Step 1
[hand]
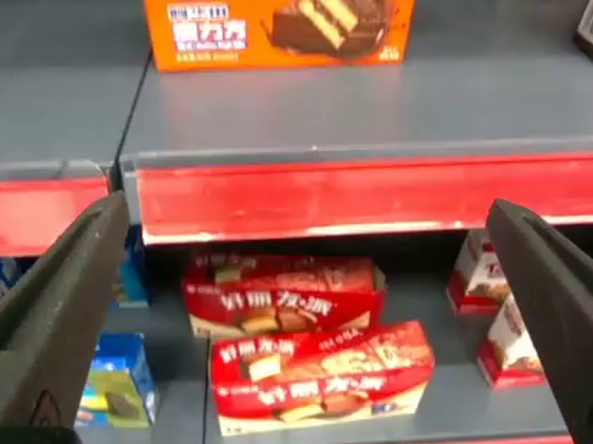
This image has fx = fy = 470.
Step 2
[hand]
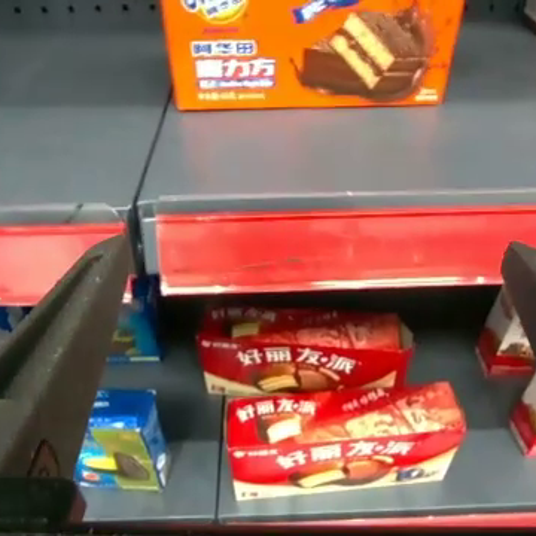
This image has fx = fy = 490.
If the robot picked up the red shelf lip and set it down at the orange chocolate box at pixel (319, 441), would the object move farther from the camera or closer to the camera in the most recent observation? farther
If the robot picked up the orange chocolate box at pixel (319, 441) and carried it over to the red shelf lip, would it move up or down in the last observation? up
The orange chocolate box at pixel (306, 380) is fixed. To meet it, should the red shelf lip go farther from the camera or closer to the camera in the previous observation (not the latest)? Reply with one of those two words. farther
